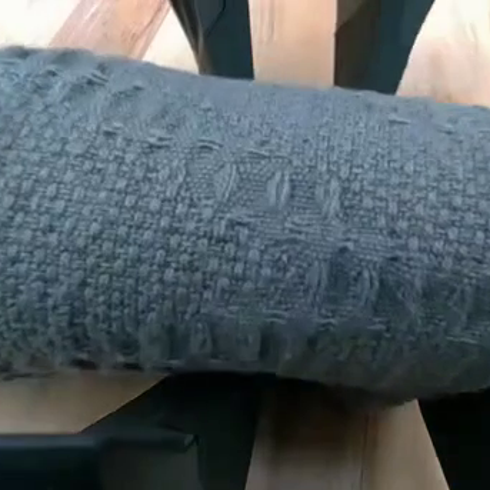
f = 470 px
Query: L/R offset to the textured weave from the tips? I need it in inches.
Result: 1.3 in to the left.
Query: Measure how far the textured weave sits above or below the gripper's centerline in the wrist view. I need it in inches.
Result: The textured weave is 1.6 in up.
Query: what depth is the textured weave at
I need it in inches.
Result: I'd say 2.3 in.
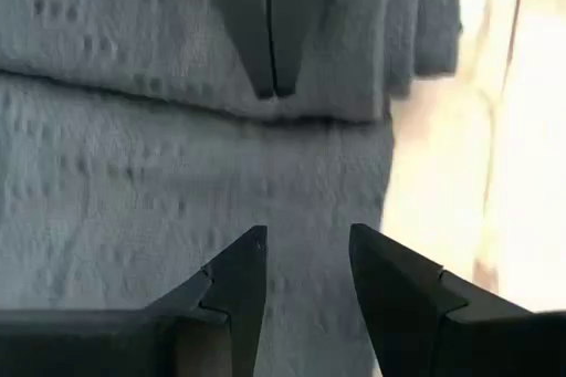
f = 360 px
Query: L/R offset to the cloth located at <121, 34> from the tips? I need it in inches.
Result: 2.6 in to the left.
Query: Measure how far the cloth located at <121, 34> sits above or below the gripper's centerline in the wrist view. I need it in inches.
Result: The cloth located at <121, 34> is 2.4 in up.
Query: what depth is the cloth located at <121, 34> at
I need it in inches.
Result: I'd say 5.0 in.
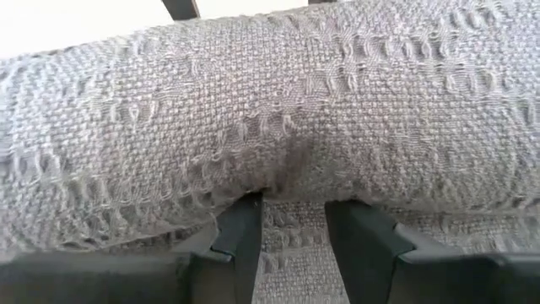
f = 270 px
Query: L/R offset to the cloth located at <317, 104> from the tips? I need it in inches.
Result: 0.1 in to the right.
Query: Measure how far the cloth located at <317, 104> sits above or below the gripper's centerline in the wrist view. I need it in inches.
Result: The cloth located at <317, 104> is 1.7 in up.
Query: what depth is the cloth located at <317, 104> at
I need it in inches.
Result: I'd say 3.1 in.
